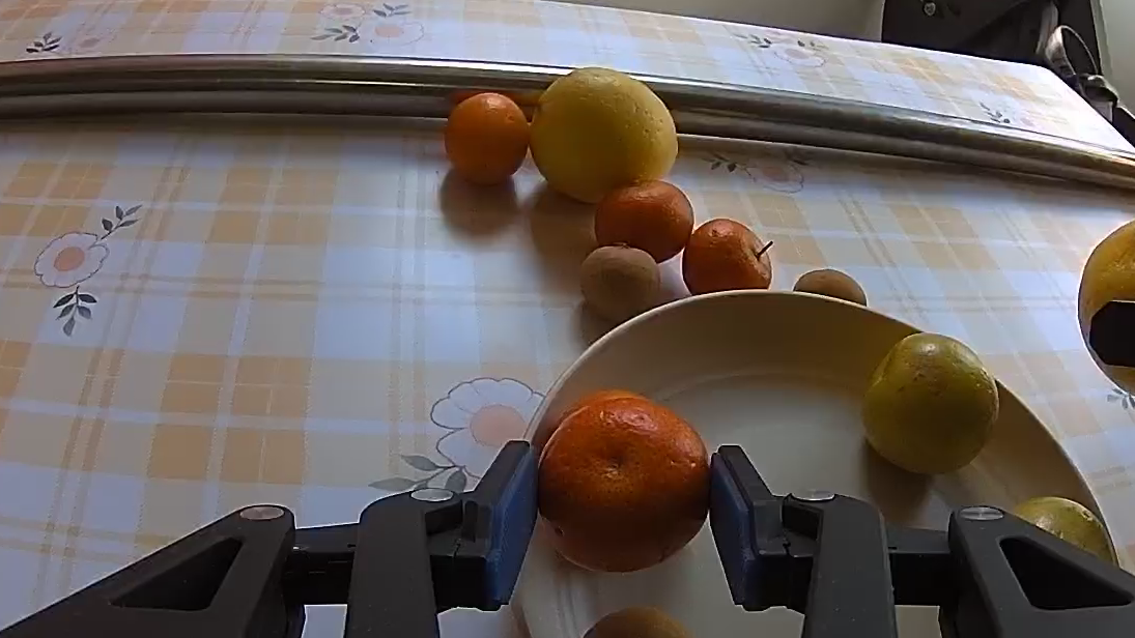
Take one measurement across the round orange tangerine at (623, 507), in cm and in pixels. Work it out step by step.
Physical size ≈ 3.5 cm
Edge pixels: (623, 392), (623, 572)
Size in pixels = 572 − 392 = 180 px
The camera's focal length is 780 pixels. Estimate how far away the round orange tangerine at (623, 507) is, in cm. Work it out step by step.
Depth = focal length × physical size ÷ size in pixels = 780 × 3.5 ÷ 180 = 15.2 cm
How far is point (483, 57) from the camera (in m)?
0.409
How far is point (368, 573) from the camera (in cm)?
8.1
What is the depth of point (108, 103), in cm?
29.6
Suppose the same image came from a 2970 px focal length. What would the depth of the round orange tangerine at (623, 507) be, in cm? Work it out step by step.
Depth = focal length × physical size ÷ size in pixels = 2970 × 3.5 ÷ 180 = 57.8 cm
